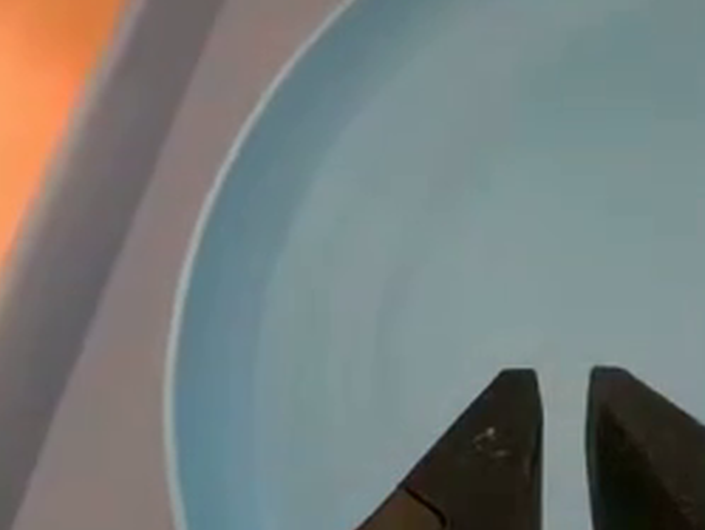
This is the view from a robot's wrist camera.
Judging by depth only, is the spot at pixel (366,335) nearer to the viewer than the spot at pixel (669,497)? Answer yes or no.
no
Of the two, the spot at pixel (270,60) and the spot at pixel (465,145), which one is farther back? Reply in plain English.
The spot at pixel (270,60) lies farther out.
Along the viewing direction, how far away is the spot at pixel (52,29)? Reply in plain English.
Depth: 34.7 centimeters.
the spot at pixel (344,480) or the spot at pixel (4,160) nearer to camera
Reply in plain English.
The closer one is the spot at pixel (344,480).
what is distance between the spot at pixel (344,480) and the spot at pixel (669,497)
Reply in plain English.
Roughly 14.5 centimeters.
